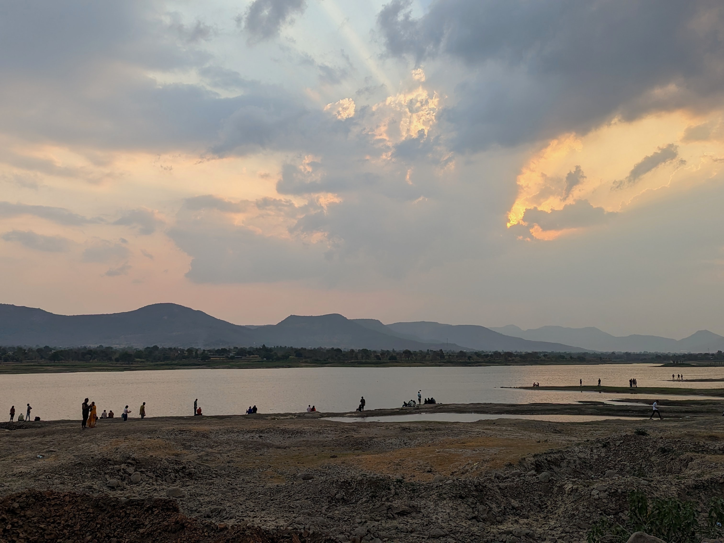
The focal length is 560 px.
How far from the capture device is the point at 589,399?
7222cm

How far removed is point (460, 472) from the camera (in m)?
20.5

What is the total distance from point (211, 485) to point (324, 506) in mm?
5099

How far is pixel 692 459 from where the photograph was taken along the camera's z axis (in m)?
20.5

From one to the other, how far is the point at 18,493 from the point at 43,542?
2.99 m

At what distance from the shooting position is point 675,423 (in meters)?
42.3

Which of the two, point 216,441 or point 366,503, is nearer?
point 366,503

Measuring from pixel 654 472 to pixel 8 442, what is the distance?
101ft

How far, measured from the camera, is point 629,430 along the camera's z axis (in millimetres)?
36690

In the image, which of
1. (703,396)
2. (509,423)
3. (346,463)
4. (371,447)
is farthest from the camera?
(703,396)

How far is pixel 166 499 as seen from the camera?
15.5 m

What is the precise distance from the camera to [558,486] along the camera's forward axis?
706 inches

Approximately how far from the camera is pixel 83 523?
45.0ft

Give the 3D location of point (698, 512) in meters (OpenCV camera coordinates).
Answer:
(8.28, 5.98, 14.44)

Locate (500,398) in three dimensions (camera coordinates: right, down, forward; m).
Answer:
(18.57, 17.28, 77.20)

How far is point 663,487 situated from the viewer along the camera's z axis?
647 inches

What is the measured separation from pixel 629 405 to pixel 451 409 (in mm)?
20688

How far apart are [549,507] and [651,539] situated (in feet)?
19.1

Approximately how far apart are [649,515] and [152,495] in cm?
1368

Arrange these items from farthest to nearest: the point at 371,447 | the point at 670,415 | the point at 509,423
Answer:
1. the point at 670,415
2. the point at 509,423
3. the point at 371,447

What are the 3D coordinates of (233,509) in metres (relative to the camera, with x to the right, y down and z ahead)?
(-3.74, 6.92, 16.05)

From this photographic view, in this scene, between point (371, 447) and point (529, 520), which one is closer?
point (529, 520)
